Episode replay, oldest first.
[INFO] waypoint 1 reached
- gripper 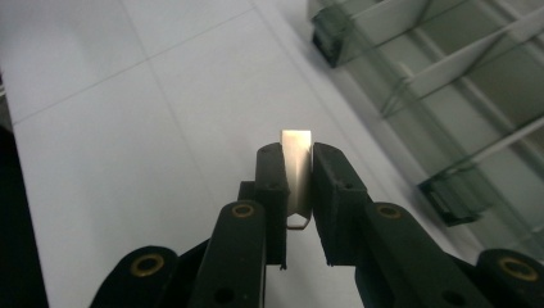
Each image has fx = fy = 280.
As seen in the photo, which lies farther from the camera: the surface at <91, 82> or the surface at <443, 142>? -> The surface at <91, 82>
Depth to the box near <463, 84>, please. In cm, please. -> Roughly 17.9 centimeters
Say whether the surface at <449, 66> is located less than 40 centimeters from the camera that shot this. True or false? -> True
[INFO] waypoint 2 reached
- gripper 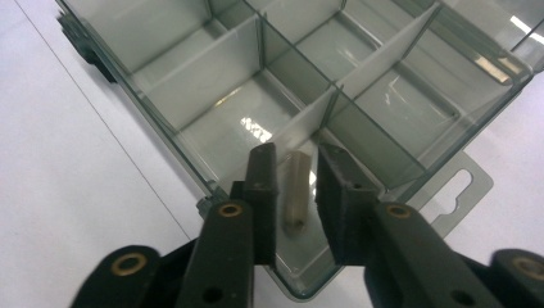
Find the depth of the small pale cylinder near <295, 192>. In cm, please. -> Roughly 12.2 centimeters
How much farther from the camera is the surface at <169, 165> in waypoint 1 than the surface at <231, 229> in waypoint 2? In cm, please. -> 11.9 centimeters
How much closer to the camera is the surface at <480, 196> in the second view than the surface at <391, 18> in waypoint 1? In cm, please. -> 7.0 centimeters
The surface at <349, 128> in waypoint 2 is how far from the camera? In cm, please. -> Roughly 12.7 centimeters
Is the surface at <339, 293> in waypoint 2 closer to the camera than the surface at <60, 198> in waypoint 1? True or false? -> True
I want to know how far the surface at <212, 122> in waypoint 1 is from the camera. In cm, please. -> Roughly 18.7 centimeters
